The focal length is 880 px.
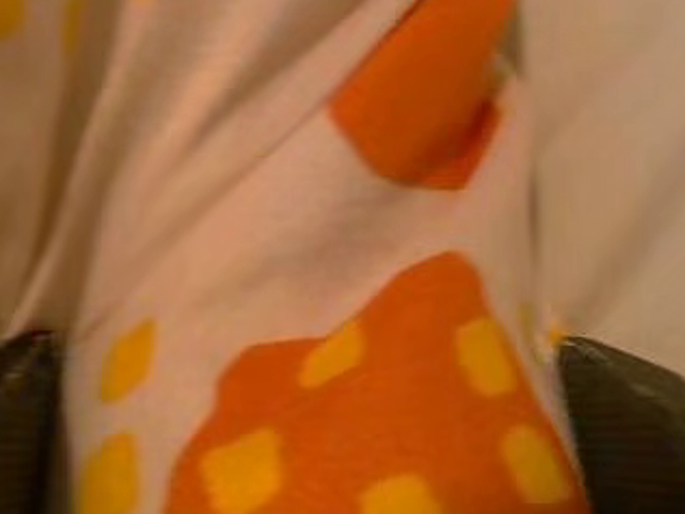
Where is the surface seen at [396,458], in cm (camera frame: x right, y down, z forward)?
(0.5, 2.0, 8.9)

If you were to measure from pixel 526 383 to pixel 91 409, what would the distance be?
0.045 m

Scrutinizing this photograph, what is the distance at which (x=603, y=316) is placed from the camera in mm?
117

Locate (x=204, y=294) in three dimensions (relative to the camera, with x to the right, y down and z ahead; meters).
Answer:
(-0.015, 0.004, 0.096)

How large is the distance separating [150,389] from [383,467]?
0.086 feet

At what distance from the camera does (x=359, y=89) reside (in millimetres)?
105

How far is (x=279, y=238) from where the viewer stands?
9.2 centimetres

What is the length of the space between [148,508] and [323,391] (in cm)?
2.2

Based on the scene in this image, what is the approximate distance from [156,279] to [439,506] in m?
0.040

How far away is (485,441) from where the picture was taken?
0.293 feet

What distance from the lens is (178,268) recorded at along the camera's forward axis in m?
0.099

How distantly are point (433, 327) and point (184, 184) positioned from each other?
0.108 ft

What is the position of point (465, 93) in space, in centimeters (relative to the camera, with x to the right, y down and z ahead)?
(1.4, -2.0, 10.8)

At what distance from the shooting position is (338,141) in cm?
9.7

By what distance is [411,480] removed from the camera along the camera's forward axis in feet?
0.287

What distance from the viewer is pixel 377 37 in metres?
0.113

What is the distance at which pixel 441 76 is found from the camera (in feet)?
0.354

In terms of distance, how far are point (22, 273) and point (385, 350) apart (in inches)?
1.70
